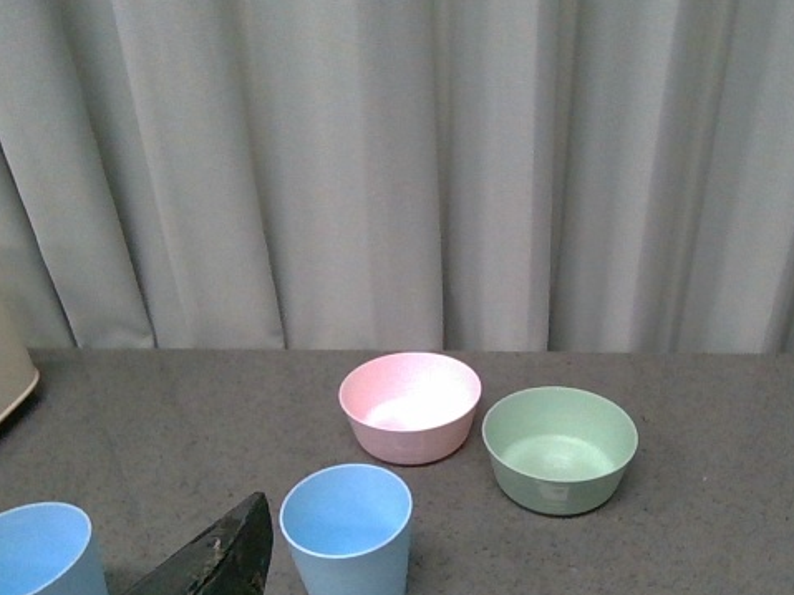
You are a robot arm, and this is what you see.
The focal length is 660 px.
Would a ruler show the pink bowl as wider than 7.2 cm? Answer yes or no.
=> yes
